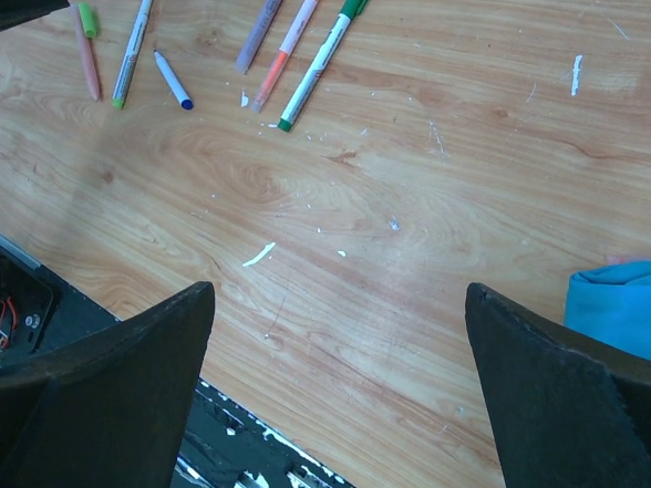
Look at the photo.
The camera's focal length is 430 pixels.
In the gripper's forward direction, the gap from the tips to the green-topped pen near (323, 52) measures 0.241 meters.
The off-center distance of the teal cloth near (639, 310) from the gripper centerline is 0.146 meters right.
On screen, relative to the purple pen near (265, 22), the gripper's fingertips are lower.
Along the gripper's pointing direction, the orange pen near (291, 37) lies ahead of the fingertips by 0.267 meters.
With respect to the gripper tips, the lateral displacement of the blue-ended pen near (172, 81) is 0.154 meters left.
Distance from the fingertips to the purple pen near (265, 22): 0.300 meters.
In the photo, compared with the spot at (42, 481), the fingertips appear higher.
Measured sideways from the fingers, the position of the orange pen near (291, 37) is 0.035 meters left.
